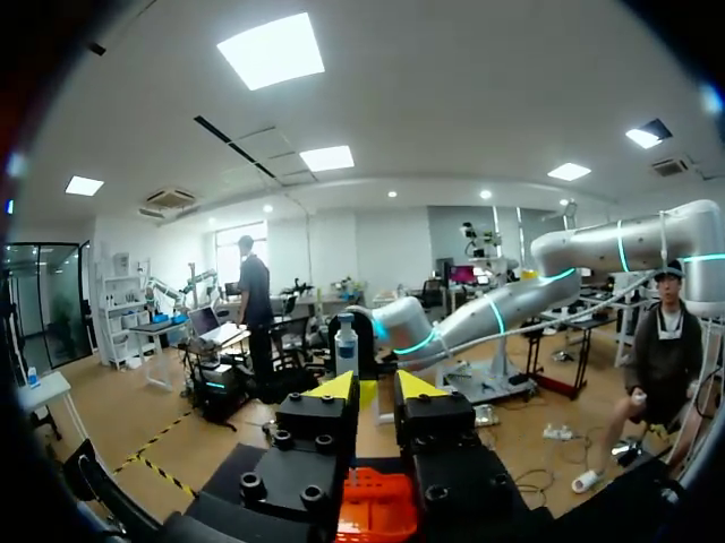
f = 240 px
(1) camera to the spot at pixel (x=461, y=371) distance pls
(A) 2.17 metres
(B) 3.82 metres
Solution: A
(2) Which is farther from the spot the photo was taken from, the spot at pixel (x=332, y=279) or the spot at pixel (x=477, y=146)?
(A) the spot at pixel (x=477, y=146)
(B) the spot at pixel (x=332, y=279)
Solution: B
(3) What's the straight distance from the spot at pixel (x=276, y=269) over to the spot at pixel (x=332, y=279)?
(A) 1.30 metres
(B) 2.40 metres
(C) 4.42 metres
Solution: A
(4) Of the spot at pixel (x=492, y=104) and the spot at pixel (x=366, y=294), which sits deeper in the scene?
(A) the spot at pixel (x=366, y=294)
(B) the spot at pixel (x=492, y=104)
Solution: A
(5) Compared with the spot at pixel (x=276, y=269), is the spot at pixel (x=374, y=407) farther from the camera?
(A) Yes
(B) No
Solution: B
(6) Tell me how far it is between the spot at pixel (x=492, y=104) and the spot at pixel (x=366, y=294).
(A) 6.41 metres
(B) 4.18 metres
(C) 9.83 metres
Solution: B
